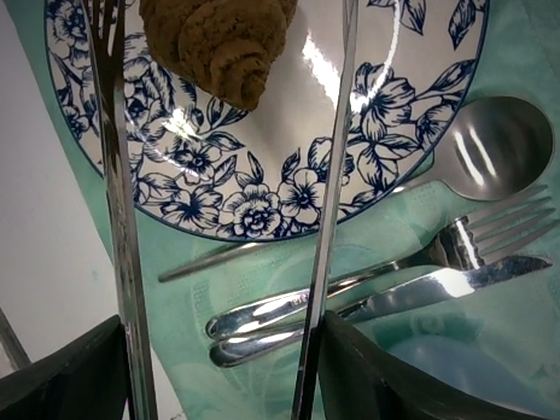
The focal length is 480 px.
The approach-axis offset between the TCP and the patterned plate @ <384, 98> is 123 mm.
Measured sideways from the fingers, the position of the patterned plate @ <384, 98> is 74 mm right.
